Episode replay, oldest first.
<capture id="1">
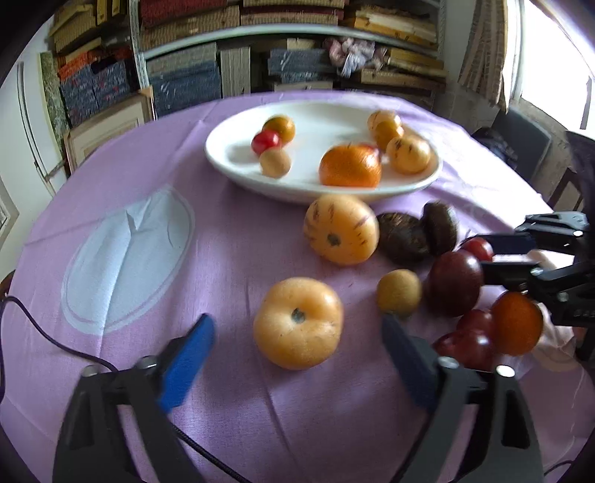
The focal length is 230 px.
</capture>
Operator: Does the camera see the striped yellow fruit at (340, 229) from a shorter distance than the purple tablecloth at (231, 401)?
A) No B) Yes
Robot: A)
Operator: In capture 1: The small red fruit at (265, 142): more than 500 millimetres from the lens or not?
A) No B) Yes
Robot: A)
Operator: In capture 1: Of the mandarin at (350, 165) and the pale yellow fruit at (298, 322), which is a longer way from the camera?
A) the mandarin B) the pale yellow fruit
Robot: A)
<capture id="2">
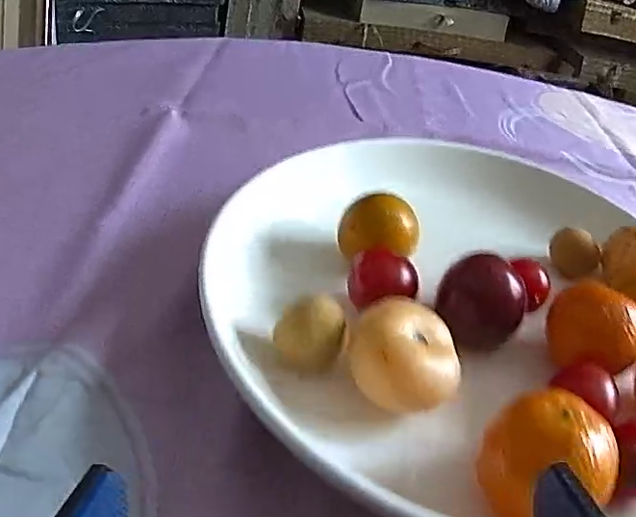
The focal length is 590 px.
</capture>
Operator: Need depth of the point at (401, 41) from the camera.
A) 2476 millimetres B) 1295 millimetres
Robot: B)
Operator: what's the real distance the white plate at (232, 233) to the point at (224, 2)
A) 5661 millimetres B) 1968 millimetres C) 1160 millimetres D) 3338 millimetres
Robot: C)
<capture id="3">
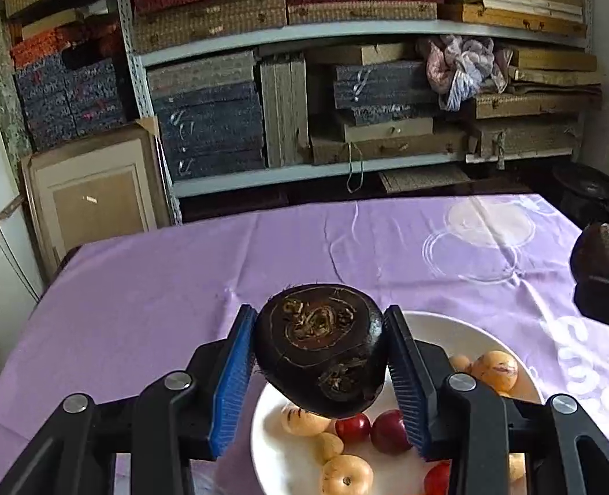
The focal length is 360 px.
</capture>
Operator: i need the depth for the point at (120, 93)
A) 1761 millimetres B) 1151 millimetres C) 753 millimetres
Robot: B)
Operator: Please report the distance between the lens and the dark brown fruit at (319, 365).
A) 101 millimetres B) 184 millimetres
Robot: A)
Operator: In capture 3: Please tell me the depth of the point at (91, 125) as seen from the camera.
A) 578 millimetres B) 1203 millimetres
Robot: B)
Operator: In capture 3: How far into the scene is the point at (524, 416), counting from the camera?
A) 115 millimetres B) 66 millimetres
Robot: B)
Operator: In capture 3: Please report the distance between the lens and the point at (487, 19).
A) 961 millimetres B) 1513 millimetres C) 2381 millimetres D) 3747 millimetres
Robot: A)
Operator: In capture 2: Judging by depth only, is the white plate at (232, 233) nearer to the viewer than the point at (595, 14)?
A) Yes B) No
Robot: A)
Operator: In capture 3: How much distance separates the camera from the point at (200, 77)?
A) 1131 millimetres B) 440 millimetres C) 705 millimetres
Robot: A)
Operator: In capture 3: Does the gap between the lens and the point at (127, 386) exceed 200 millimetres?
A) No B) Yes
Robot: B)
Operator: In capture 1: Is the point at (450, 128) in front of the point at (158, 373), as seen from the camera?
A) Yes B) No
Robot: B)
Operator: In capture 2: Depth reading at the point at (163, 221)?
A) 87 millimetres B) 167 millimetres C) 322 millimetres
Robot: C)
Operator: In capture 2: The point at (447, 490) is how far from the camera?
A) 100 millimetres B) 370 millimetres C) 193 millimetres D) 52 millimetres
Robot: C)
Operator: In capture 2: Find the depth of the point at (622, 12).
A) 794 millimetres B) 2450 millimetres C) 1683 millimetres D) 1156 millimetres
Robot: D)
